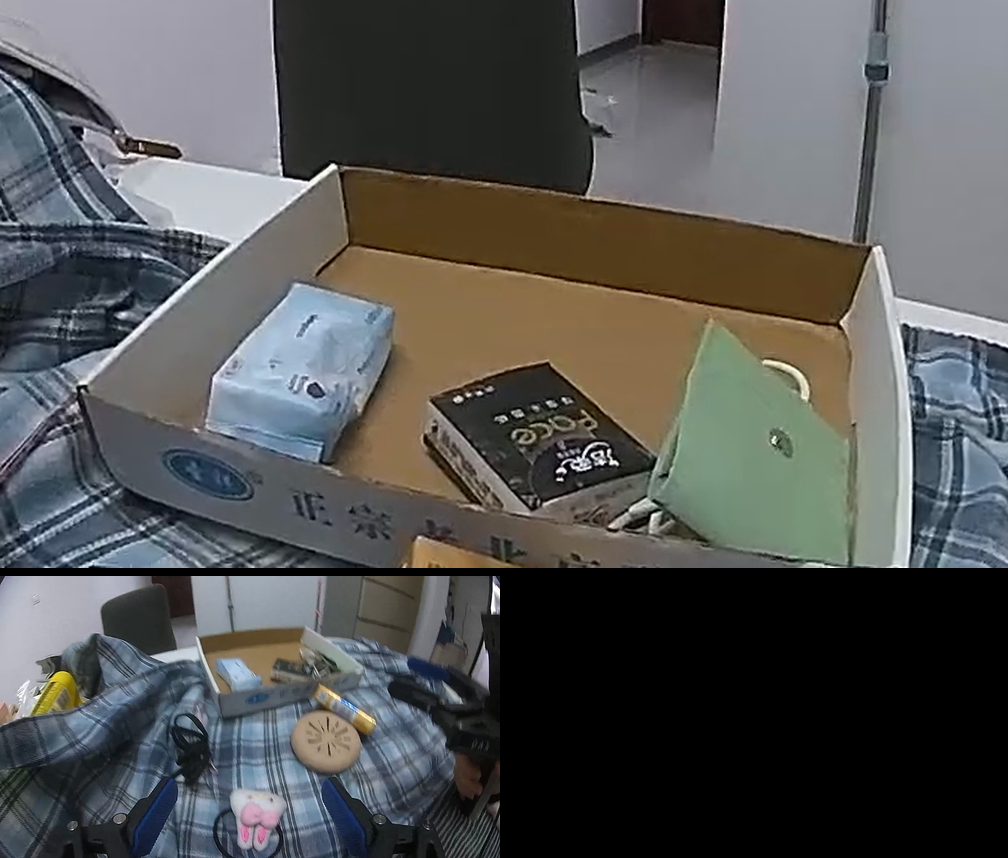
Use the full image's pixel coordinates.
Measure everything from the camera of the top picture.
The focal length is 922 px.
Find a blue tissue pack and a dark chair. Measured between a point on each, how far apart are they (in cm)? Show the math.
Blue tissue pack: at (298, 383), depth: about 28.8 cm
Dark chair: at (426, 26), depth: about 104.5 cm
Offset in the image plane: about 36.8 cm
Depth offset = 104.5 - 28.8 = 75.7 cm
Total distance = sqrt(offset in the image plane^2 + depth offset^2) = sqrt(36.8^2 + 75.7^2) = 84.2 cm
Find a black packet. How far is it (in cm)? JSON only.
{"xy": [538, 456], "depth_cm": 26.8}
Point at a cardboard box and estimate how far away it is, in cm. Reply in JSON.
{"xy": [501, 523], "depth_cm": 22.7}
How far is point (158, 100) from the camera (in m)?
1.990
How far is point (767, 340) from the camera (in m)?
0.361
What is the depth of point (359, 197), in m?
0.409
